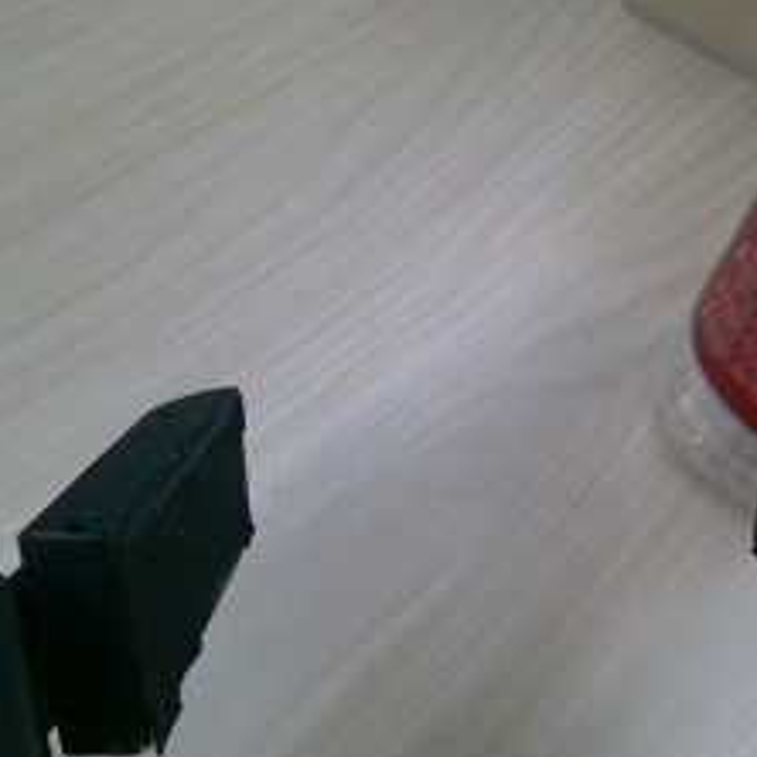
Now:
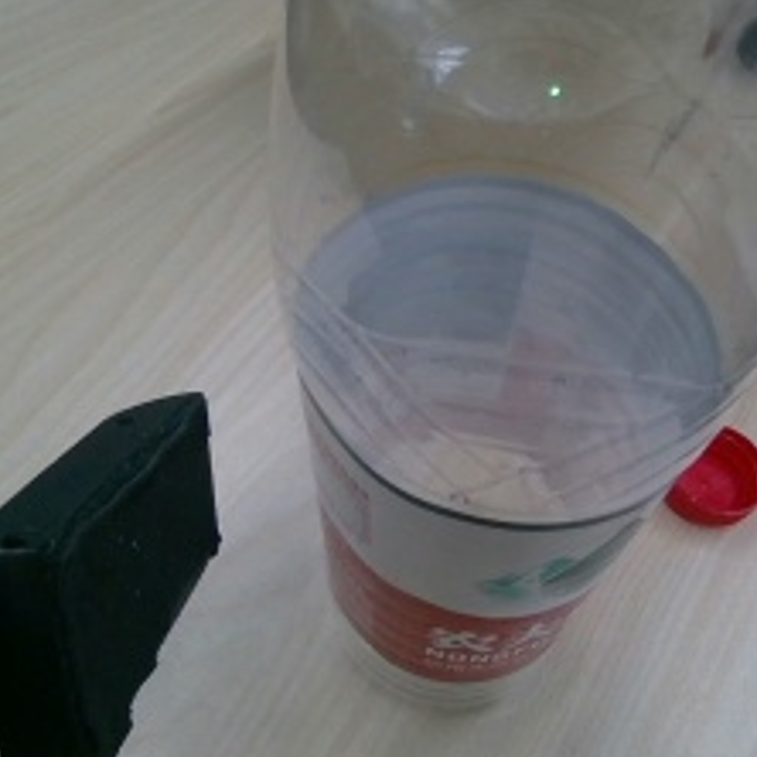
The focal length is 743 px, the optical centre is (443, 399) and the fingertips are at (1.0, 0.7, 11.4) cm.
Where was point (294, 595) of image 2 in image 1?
[613, 387]
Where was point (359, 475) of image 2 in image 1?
out of view
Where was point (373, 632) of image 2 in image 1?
out of view
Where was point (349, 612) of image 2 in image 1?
[733, 375]
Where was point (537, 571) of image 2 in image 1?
out of view
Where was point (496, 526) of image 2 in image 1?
out of view
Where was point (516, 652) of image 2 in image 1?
out of view
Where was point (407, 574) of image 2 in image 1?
out of view
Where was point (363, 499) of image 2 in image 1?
out of view
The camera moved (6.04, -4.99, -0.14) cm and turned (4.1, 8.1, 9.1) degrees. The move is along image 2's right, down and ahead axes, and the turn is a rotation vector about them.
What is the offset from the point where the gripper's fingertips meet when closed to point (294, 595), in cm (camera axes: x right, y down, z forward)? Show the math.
Match in image 1: (613, 387)
Lens distortion: small
With the camera's turn undone = (613, 387) rotated by (-4.1, -8.1, -9.1) degrees = (506, 422)
Parallax in x = 506 - 294 = 212 px
Pixels from centre = 506 - 443 = 63 px
Depth = (focal length * move right - pixels from centre * move ahead) / parallax = (743 * 6.04 - 63 * (-0.14)) / 212 = (4487.72 - (-8.82)) / 212 = 4496.54 / 212 = 21.2 cm
Right of the camera = (x - centre x) * depth / focal length = (294 - 443) * 21.2 / 743 = -4.3 cm
Down from the camera = (y - centre y) * depth / focal length = (595 - 399) * 21.2 / 743 = 5.6 cm
Offset = (right, down, depth) - fingertips = (-4.3, 5.6, 21.2) - (1.0, 0.7, 11.4) = (-5.3, 4.9, 9.8) cm
Would closing now pinch that exact spot? no
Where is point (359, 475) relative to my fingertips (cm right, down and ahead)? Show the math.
Match in image 1: out of view, so can't triangulate
Depth ~ 10.3 cm
Right of the camera = (x - centre x) * depth / focal length = (359 - 443) * 10.3 / 743 = -1.2 cm
Down from the camera = (y - centre y) * depth / focal length = (475 - 399) * 10.3 / 743 = 1.1 cm
Offset = (right, down, depth) - fingertips = (-1.2, 1.1, 10.3) - (1.0, 0.7, 11.4) = (-2.2, 0.4, -1.1) cm
Would closing now pinch that exact spot? maybe
